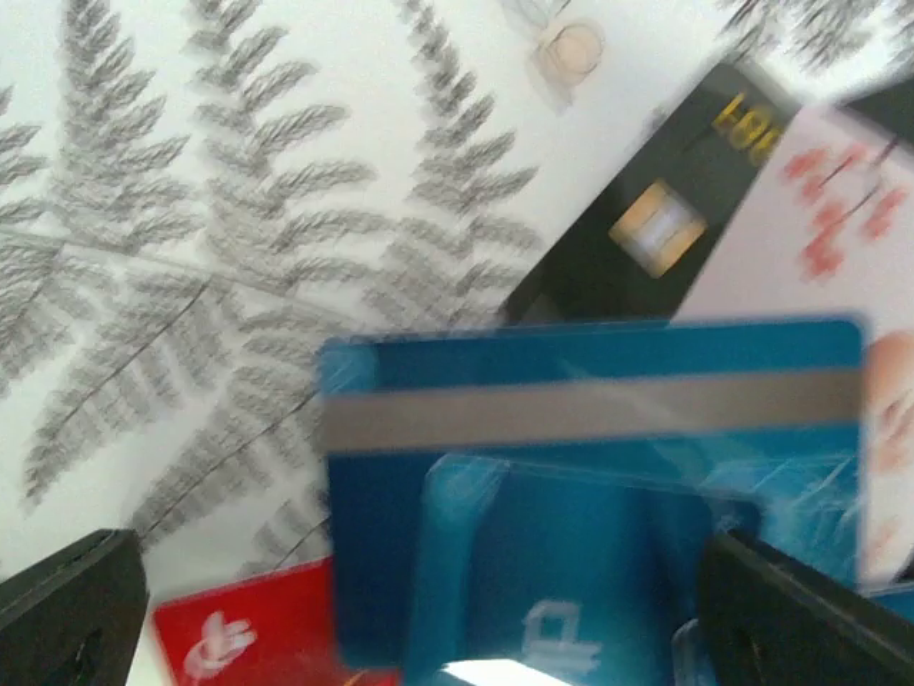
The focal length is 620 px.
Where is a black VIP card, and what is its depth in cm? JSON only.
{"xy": [619, 267], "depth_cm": 9.5}
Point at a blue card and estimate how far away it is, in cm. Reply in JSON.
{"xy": [711, 406], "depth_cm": 9.6}
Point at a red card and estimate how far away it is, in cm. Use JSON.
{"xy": [244, 632], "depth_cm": 9.9}
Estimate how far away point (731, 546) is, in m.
0.085
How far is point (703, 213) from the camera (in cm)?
9.4
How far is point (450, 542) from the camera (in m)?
0.097
